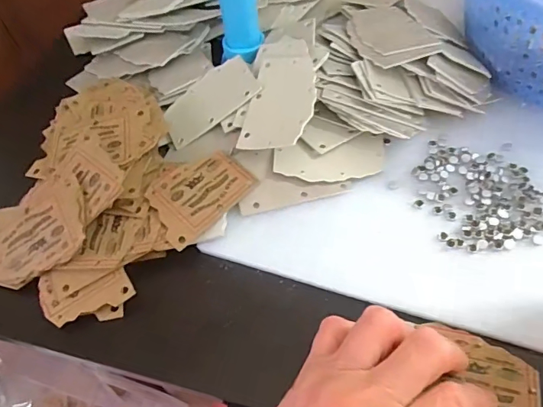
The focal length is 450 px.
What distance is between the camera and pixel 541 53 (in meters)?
0.320

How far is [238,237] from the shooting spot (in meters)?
0.321

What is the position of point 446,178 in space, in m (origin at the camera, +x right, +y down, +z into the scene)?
(0.129, -0.019, 0.334)

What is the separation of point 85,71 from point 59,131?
10.6 cm

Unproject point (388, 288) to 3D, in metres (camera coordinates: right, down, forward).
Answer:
(0.076, 0.055, 0.296)

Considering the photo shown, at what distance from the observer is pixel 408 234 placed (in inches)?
12.29

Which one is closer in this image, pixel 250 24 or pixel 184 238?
pixel 184 238

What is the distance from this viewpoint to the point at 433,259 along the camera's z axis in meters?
0.300

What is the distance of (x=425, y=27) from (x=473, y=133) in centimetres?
10.1

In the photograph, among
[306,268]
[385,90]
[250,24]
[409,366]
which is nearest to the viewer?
[409,366]

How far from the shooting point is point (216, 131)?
364 mm

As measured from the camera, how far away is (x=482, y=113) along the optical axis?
0.358m

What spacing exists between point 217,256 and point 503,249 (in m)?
0.192

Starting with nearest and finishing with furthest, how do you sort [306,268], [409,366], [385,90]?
[409,366], [306,268], [385,90]

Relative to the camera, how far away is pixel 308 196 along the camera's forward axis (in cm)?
33.5

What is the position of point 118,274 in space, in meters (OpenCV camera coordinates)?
(-0.103, 0.048, 0.304)

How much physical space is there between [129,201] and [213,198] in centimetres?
6.0

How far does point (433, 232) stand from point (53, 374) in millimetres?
855

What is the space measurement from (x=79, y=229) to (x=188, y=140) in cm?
11.2

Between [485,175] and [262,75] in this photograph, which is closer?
[485,175]

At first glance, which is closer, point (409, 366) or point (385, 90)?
point (409, 366)

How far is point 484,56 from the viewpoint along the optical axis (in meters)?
0.371

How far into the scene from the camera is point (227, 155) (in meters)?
0.349
